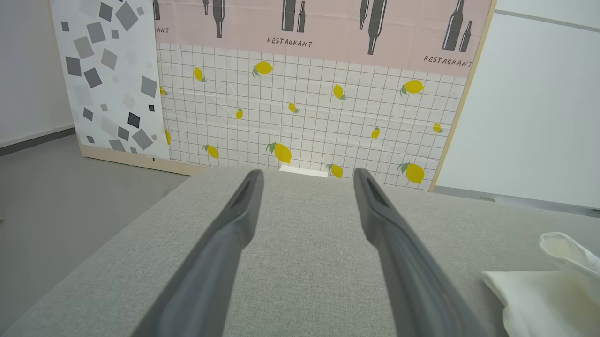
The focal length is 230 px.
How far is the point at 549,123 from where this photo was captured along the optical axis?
100.0 centimetres

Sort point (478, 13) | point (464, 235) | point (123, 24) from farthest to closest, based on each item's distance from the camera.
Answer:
point (123, 24) → point (478, 13) → point (464, 235)

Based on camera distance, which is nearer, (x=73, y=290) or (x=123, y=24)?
(x=73, y=290)

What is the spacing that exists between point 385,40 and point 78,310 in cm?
102.8

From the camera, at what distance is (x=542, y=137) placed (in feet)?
3.37

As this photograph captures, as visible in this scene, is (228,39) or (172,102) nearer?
(228,39)

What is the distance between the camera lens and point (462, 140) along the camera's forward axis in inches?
42.85

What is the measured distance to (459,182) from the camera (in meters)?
1.17

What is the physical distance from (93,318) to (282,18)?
3.153 feet

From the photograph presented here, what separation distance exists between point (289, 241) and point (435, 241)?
0.22 m

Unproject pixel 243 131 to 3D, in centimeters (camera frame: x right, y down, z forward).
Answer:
(-25.0, -13.0, 106.2)

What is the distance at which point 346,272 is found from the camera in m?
0.29

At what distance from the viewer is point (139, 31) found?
37.48 inches

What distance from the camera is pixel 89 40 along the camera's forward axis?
3.272 feet

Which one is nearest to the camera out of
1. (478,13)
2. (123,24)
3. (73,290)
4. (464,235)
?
(73,290)

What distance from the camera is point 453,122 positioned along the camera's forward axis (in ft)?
2.98

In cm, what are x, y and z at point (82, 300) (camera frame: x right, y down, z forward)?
(-23.4, 15.4, 23.5)

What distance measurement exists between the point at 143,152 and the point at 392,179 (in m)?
1.25

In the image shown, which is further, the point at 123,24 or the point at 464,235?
the point at 123,24

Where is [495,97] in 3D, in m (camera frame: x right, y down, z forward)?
(0.881, -0.278, 0.996)

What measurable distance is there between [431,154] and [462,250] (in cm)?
72.9

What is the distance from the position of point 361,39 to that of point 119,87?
110.9 cm

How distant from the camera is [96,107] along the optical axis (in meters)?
1.13
